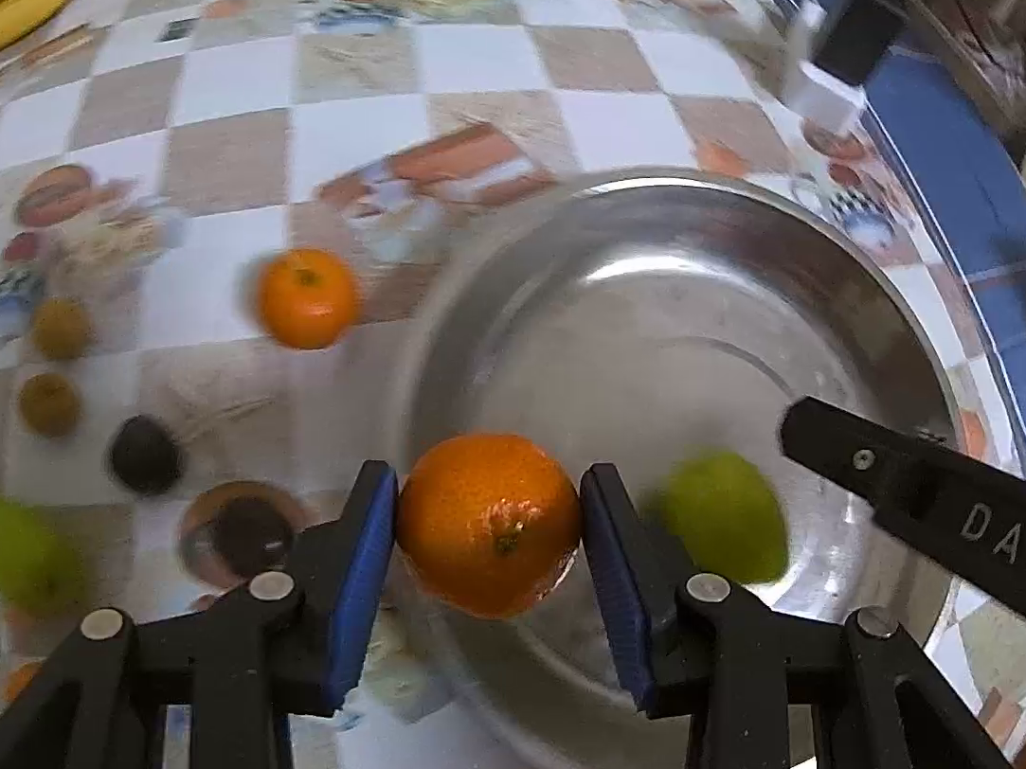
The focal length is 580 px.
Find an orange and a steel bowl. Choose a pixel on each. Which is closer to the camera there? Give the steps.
Orange: at (490, 522), depth ≈ 10.4 cm
Steel bowl: at (642, 320), depth ≈ 22.8 cm
Comparison: 10.4 < 22.8
Closer to the camera: orange
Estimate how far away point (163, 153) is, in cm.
24.8
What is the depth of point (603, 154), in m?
0.268
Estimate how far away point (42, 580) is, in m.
0.137
